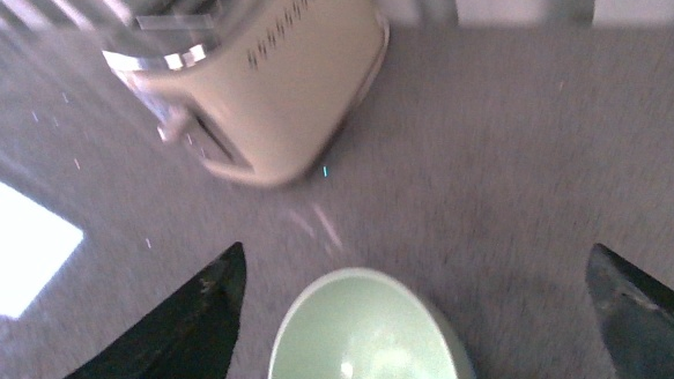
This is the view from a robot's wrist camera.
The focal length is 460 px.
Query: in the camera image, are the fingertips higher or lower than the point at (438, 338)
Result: Higher
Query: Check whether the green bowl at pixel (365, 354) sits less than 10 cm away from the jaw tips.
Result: No
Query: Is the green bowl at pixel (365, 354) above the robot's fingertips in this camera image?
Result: No
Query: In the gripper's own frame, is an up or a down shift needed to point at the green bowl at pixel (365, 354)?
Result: Down
